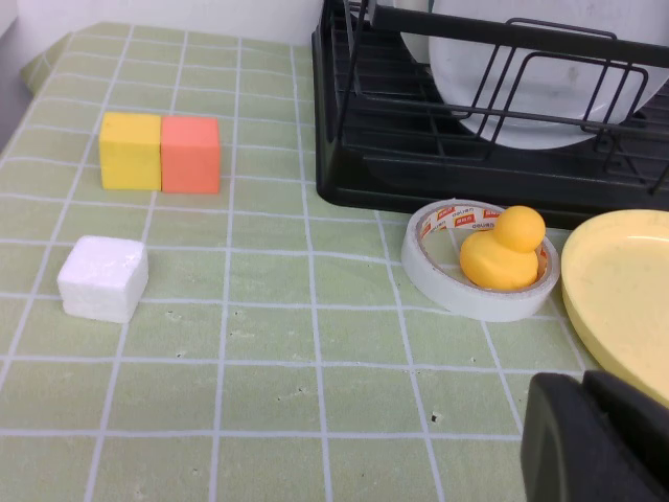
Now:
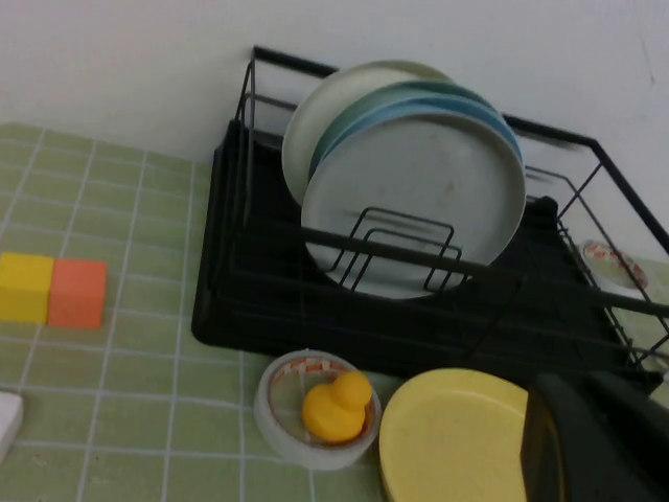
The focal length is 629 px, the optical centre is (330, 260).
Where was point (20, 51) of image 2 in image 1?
out of view
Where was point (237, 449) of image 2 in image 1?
[392, 301]
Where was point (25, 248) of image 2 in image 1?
hidden
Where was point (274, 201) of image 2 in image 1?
[387, 66]
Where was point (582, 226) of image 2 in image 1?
out of view
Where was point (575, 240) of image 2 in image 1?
out of view
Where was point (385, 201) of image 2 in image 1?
[528, 20]
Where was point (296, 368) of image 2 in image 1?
[443, 221]
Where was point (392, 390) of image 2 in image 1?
[562, 239]
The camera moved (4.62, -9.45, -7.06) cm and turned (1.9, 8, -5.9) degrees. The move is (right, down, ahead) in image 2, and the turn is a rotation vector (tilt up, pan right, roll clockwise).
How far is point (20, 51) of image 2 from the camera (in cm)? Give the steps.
In image 1: out of view, so can't triangulate
Depth by eye ≈ 61.7 cm
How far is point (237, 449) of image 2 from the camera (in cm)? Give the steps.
In image 1: (392, 301)
Lens distortion: small
With the camera's turn undone = (392, 301) rotated by (-1.9, -8, 5.9) degrees = (299, 323)
Disparity in y = 323 - 449 = -126 px
Pixels from centre = 323 - 260 = 63 px
Depth = (focal length * move down - pixels from centre * move ahead) / disparity = (629 * (-9.45) - 63 * (-7.06)) / (-126) = (-5944.05 - (-444.78)) / (-126) = -5499.27 / (-126) = 43.6 cm
